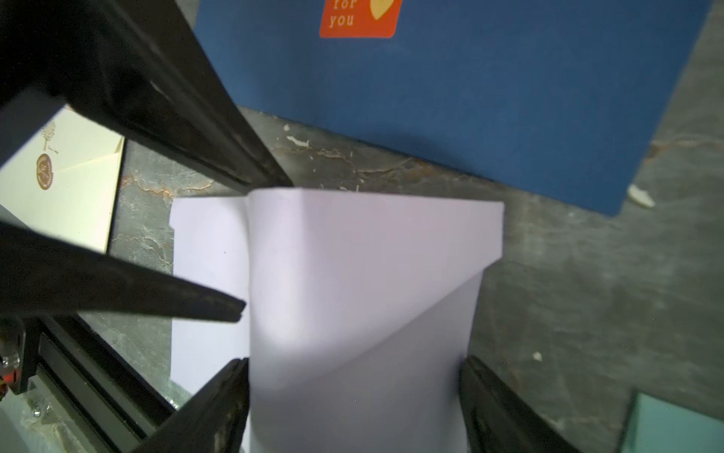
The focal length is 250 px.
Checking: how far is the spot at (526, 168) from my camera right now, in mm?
89 millimeters
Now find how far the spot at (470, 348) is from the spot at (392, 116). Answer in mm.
92 millimeters
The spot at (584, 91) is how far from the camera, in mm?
83 millimeters
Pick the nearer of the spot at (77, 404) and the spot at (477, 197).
the spot at (477, 197)
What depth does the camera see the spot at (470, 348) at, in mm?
97 millimeters
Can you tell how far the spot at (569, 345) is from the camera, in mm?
85 millimeters
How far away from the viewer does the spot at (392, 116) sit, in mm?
108 millimeters
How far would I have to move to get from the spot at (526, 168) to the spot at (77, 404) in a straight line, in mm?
354 millimeters
